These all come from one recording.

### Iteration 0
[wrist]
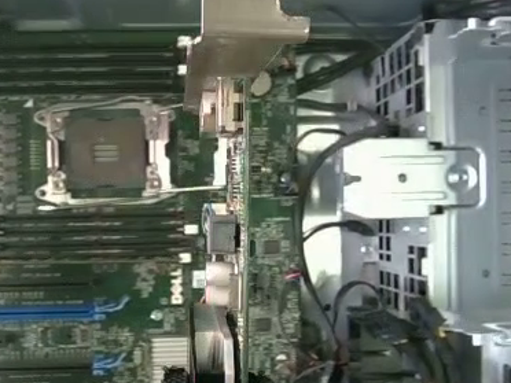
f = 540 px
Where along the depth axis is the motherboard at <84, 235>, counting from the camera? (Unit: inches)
15.2

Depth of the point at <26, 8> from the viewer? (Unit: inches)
14.1

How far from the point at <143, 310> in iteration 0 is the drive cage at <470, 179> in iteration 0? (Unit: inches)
9.3

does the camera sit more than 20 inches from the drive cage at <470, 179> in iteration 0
No


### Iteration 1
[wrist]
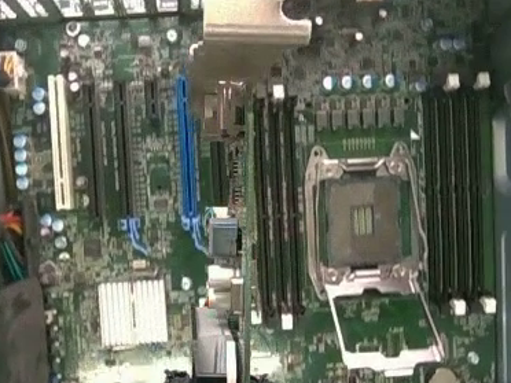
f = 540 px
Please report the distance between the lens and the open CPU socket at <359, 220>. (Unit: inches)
14.7

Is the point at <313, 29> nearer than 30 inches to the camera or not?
Yes

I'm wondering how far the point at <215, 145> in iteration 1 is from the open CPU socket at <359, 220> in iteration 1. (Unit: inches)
4.3

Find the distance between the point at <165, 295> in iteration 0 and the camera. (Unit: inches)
15.5


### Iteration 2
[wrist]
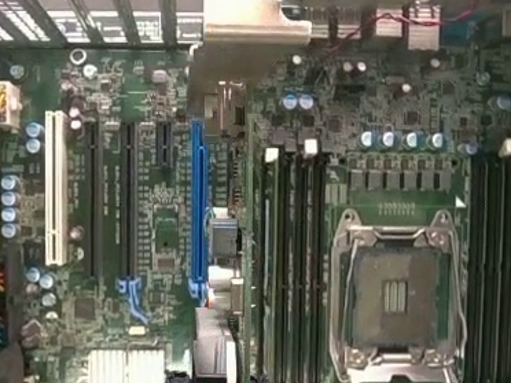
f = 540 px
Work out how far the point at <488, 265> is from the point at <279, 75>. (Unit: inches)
6.5

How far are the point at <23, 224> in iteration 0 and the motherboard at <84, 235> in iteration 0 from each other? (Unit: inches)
1.8


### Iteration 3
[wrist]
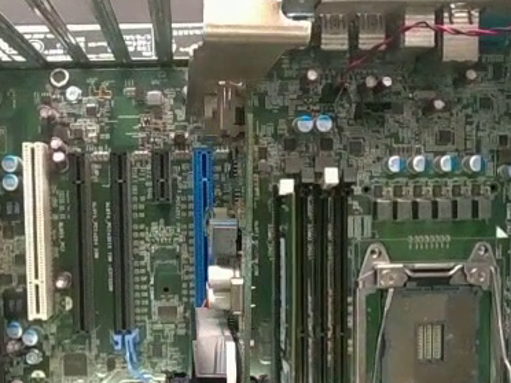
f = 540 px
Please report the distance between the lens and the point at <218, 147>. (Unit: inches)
10.8

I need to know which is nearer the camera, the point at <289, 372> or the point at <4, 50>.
point at <4, 50>

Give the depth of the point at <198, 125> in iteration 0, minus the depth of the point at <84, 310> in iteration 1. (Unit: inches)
2.2

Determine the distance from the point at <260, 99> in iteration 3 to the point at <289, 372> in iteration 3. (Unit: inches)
5.4

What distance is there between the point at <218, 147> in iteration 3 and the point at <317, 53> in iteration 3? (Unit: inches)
2.7

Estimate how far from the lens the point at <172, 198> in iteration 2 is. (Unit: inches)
12.3

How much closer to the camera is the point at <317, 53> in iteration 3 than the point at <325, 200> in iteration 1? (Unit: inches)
3.6

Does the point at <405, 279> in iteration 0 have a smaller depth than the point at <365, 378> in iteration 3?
No

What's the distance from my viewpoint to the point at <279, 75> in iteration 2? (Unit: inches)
12.6

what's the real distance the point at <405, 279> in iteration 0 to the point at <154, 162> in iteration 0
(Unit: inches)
7.6

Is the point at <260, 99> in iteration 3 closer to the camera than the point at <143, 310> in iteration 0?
Yes

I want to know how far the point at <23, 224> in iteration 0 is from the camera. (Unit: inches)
14.9

